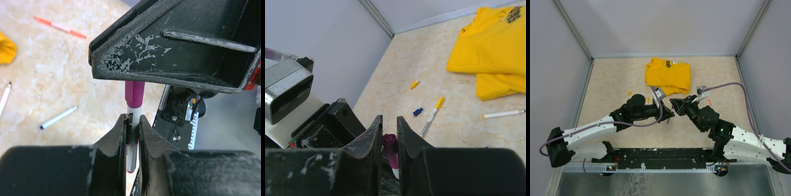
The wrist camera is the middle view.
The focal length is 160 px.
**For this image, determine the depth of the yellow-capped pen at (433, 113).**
It's 0.470 metres away.

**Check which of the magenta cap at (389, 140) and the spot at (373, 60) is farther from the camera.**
The spot at (373, 60) is farther.

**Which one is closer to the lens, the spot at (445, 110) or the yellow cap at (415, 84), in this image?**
It looks like the spot at (445, 110) is nearer.

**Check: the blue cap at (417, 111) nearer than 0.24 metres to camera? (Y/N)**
N

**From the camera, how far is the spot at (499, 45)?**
Looks like 0.386 metres.

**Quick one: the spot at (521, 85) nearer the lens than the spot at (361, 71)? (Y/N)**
Y

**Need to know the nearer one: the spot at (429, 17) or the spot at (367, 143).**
It's the spot at (367, 143).

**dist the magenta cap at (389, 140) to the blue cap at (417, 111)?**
The distance is about 0.385 metres.

